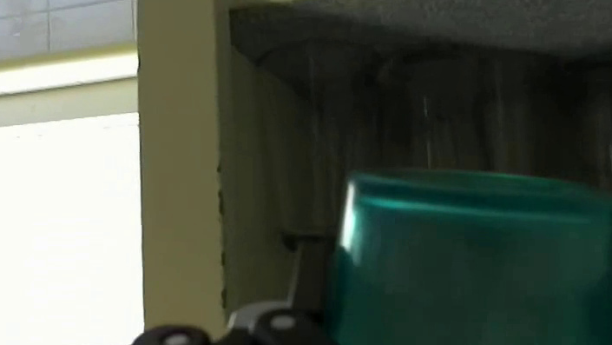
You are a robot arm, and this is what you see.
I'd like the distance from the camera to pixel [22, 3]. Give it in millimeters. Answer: Around 784 millimeters.
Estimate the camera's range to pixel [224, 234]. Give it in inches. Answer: Around 12.8 inches.
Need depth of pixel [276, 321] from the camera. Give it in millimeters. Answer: Around 119 millimeters.
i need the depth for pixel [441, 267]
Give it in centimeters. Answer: Around 12.9 centimeters.
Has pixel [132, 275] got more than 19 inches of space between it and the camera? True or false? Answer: True.
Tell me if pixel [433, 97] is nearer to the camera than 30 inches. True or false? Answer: True.
